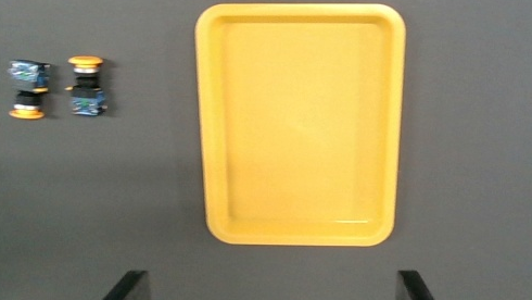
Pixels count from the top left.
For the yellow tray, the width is 0.27 m.
